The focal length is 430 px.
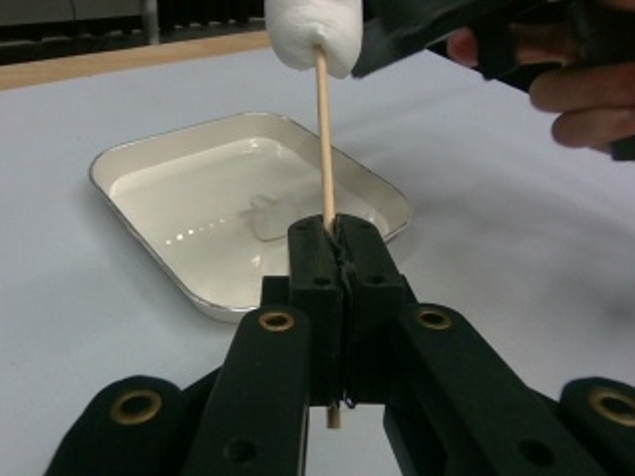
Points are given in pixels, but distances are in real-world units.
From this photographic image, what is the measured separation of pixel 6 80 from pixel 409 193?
37.1 cm

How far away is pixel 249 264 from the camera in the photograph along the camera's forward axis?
0.229 meters

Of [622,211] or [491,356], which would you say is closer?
[491,356]

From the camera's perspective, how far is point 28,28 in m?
1.543

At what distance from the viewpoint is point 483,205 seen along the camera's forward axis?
1.035 feet

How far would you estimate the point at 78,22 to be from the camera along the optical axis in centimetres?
158.4

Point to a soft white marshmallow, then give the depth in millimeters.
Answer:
(310, 30), 132 millimeters

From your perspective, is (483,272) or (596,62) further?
(483,272)

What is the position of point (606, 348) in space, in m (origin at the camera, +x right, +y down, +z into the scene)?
(0.150, 0.057, 0.234)

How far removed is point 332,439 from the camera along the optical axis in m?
0.170

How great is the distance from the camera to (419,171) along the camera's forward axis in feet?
1.098

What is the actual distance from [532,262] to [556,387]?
89mm

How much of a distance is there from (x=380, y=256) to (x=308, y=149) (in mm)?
233

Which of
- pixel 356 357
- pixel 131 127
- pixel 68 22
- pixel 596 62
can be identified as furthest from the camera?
pixel 68 22

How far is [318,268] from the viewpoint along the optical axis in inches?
3.39

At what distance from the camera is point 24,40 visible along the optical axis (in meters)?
1.602

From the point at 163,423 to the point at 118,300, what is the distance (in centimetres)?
16.3

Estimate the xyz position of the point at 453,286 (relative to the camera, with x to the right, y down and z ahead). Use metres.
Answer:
(0.076, 0.027, 0.248)

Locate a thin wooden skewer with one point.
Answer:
(324, 139)
